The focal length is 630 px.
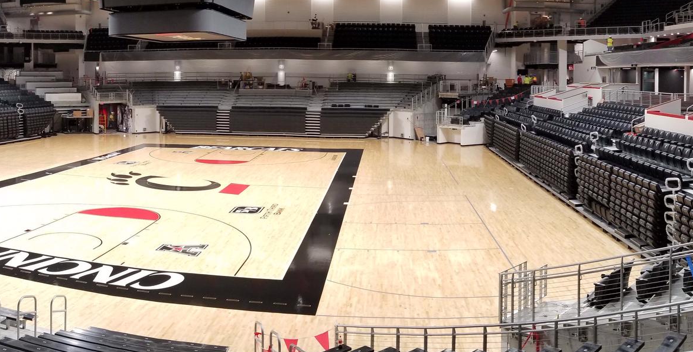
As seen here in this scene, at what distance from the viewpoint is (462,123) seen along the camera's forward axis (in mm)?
31446

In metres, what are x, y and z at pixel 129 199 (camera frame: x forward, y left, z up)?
(16.92, 6.11, -0.65)

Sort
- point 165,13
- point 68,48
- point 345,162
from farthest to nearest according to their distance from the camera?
point 68,48
point 345,162
point 165,13

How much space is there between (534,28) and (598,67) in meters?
5.42

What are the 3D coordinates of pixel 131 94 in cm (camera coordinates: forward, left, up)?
(3474, 1258, 479)

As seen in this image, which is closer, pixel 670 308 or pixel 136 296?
pixel 670 308

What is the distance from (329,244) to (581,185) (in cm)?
741

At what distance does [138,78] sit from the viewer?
37336mm

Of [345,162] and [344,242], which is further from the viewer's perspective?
[345,162]

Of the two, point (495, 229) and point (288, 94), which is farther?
point (288, 94)

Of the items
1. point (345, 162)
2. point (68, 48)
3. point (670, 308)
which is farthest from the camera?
point (68, 48)

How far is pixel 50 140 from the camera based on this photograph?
30.3 m

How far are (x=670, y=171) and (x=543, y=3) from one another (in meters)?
24.5

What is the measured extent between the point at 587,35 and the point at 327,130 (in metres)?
13.9

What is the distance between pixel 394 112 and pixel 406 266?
23.0 m

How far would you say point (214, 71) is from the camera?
3740 cm

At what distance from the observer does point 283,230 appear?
14.4 m

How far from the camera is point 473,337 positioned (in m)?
9.09

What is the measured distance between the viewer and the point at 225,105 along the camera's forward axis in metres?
35.0

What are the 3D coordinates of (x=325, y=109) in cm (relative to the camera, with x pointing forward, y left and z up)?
(3486, 137, 375)

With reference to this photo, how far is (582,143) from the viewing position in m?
18.6

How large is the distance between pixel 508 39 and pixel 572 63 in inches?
143

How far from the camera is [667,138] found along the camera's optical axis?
53.5 feet
